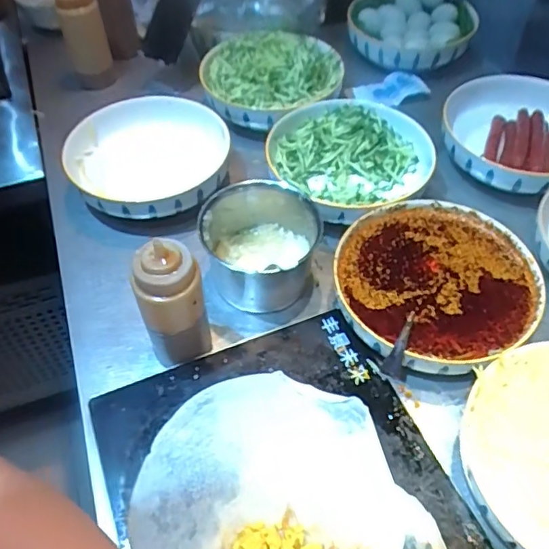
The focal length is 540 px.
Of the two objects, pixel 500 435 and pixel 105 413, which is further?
pixel 105 413

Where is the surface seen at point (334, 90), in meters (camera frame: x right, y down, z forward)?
(0.098, -0.301, 0.884)

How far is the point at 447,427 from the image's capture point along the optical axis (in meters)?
0.570

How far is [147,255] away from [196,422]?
176 millimetres

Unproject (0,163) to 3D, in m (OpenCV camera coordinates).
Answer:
(-0.430, -0.174, 0.848)

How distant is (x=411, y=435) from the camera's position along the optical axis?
53.8cm

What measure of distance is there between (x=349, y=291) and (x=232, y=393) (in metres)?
0.177

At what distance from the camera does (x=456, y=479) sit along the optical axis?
540 mm

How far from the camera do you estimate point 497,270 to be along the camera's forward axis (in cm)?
63.6

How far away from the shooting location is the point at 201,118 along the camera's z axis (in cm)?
78.3

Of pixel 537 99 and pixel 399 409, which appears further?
pixel 537 99

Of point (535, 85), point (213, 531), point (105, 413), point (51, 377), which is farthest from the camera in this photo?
point (51, 377)

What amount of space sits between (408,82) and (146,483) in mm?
803

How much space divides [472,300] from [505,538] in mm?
248

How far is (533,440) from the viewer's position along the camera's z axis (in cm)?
49.4

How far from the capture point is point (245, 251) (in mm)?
703

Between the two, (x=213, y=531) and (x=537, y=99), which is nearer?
(x=213, y=531)

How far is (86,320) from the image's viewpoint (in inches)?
25.92

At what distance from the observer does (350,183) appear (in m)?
0.797

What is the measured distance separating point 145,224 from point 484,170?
0.478 meters

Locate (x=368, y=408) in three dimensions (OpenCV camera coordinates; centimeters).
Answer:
(9.7, 13.8, 55.7)

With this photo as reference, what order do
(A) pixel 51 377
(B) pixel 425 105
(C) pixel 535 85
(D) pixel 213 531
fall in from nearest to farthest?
1. (D) pixel 213 531
2. (C) pixel 535 85
3. (B) pixel 425 105
4. (A) pixel 51 377
